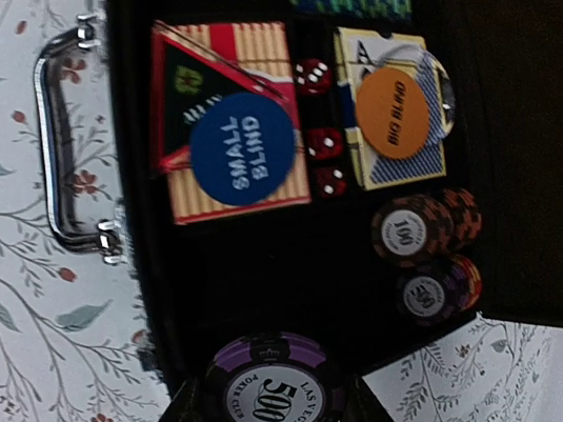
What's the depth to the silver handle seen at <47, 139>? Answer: 14.0 cm
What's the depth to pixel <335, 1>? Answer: 16.8 cm
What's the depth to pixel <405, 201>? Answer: 19.5 cm
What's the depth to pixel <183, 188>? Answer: 14.9 cm
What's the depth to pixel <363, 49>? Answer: 18.1 cm
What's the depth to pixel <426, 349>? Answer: 24.7 cm
